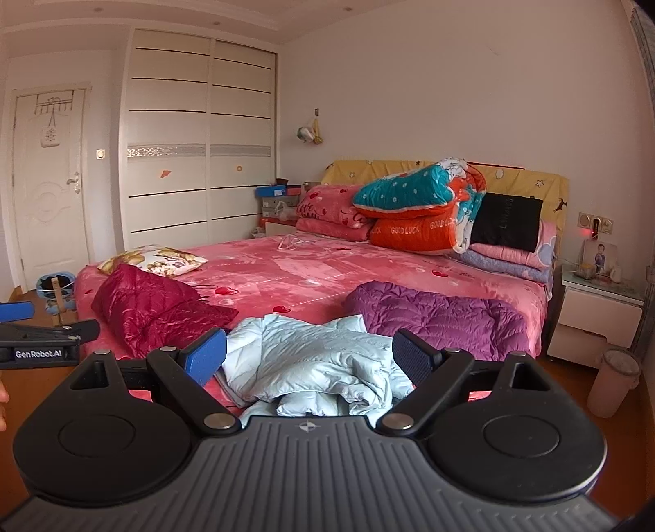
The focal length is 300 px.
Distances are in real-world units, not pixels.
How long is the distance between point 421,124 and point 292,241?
1226 mm

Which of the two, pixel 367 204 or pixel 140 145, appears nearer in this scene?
pixel 367 204

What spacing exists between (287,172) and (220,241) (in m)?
0.95

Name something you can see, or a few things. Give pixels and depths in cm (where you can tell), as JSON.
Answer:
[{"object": "dark red puffer jacket", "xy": [152, 307], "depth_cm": 69.1}, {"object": "crumpled light blue puffer jacket", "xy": [315, 364], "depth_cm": 45.7}, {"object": "nightstand", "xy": [598, 311]}, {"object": "pink bed", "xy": [319, 266], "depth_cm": 137.1}, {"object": "bin", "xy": [614, 381]}]

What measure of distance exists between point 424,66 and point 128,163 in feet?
7.96

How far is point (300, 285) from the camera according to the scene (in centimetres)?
114.0

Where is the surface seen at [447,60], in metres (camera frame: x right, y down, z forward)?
(0.883, -1.409, 1.630)

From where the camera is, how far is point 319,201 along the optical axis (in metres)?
2.07

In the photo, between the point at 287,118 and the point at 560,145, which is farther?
the point at 287,118

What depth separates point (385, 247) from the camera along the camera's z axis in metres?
1.73

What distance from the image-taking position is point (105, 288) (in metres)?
0.69

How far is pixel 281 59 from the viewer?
8.904 feet

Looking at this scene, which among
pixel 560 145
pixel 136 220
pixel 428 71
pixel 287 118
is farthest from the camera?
pixel 287 118

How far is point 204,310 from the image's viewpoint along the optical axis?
777 millimetres

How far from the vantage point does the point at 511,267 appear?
127.5cm

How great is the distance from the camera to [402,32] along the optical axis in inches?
70.35

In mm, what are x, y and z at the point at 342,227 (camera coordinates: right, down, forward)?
(144, -242, 1913)

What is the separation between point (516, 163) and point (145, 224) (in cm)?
282.5
